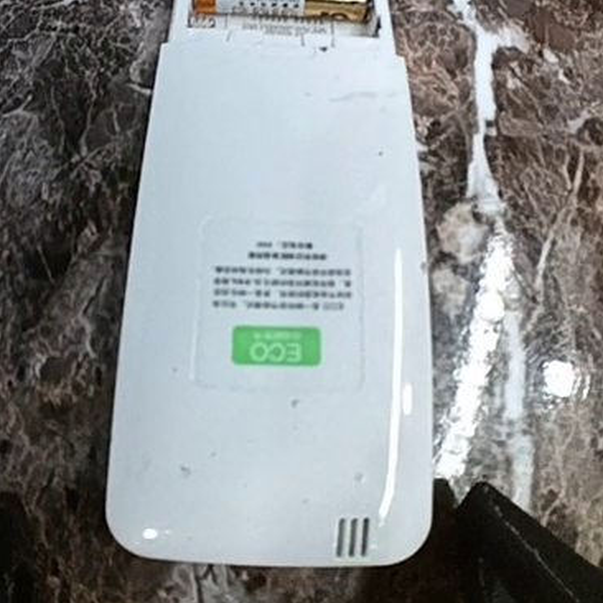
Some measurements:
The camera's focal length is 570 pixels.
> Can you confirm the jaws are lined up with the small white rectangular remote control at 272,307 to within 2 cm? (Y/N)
N
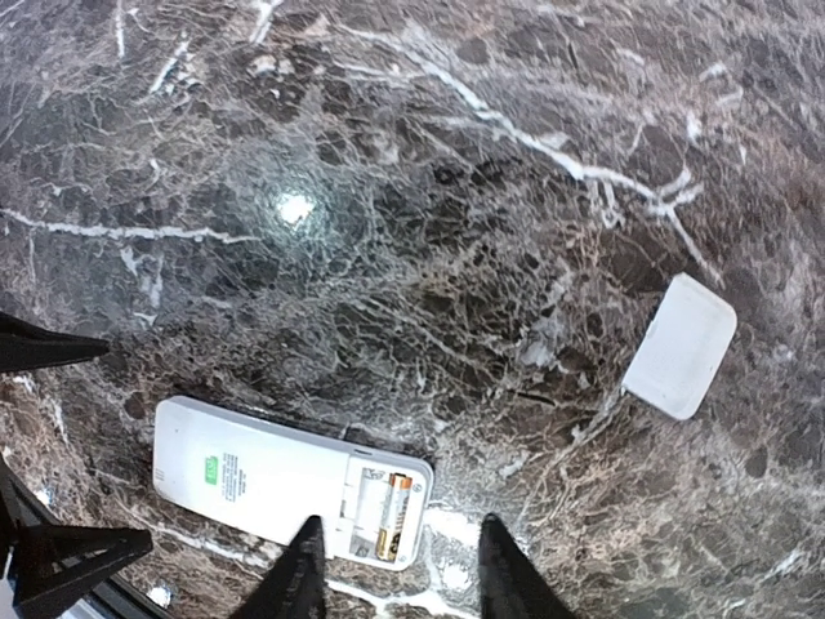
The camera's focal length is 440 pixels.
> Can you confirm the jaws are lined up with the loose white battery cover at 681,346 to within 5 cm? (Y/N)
N
